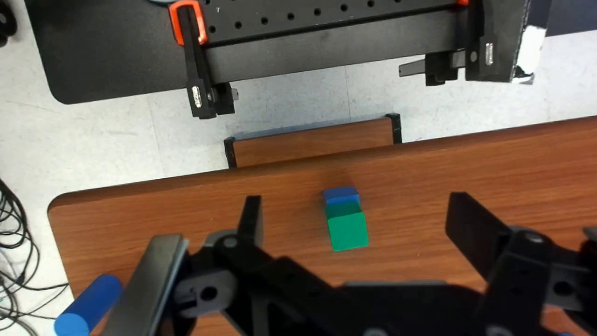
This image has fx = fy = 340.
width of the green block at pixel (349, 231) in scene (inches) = 1
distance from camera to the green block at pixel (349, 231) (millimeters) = 271
